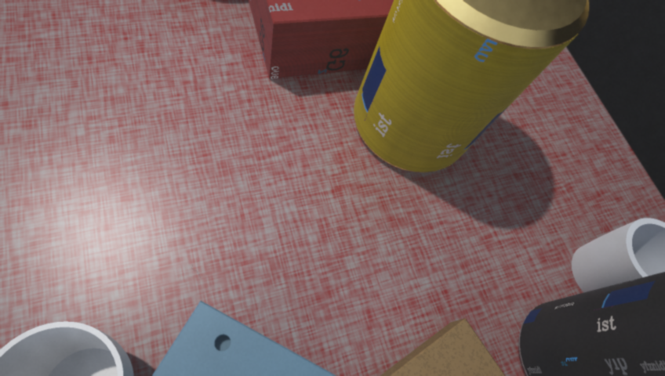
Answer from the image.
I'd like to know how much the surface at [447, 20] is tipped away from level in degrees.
Approximately 90°.
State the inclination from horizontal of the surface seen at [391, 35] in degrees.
Approximately 90°.
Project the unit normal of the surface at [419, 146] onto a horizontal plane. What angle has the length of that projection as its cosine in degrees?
Approximately 0°.
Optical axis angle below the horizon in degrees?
Approximately 63°.
